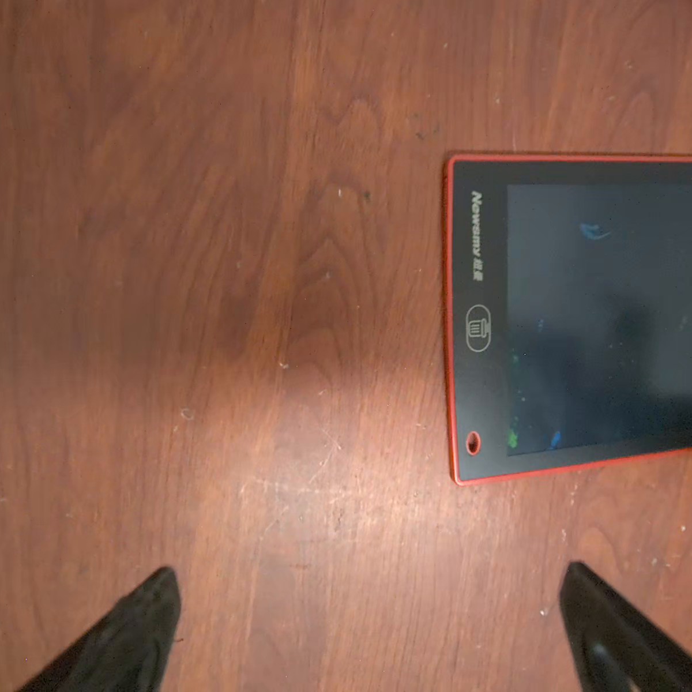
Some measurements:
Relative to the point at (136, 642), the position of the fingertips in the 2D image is higher.
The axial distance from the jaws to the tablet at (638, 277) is 13 cm.
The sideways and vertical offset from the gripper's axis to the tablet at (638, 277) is 13 cm right and 3 cm up.
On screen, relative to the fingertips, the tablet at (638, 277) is higher.
